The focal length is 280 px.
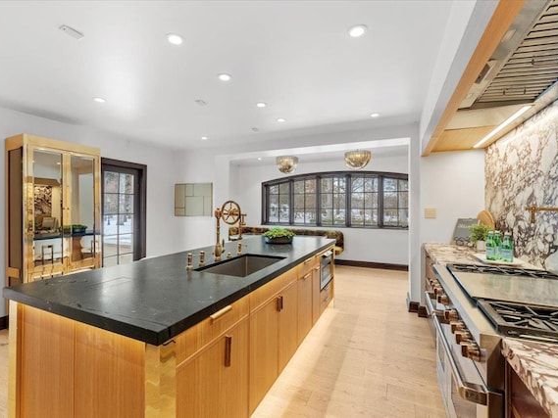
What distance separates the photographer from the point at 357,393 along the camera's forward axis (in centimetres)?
206

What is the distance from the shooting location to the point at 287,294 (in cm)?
215

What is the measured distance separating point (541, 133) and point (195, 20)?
2436 millimetres

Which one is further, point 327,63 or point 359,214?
point 359,214

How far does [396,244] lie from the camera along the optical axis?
616 cm

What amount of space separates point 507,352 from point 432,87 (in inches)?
89.4

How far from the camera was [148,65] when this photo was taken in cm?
229

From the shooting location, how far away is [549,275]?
1724mm

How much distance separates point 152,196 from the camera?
524 cm

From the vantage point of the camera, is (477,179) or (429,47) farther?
(477,179)

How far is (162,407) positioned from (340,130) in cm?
393

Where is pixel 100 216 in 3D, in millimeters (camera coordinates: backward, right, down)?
(-3809, -2457, 108)

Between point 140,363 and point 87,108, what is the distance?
3.32 m

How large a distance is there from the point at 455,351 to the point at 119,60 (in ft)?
9.58

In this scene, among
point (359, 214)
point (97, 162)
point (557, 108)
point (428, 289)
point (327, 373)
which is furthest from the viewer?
point (359, 214)

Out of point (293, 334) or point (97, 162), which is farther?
point (97, 162)

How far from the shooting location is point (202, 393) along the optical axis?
1.17 meters

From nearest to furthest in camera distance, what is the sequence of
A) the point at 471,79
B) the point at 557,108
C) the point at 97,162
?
the point at 471,79, the point at 557,108, the point at 97,162

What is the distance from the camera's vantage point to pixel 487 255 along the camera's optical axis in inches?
87.7

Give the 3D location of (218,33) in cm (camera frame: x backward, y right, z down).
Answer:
(-189, -41, -119)

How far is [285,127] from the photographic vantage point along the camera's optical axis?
407 centimetres

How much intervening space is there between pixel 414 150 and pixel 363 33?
2237 mm

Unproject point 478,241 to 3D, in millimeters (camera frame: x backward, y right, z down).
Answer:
(-2732, 1895, 309)
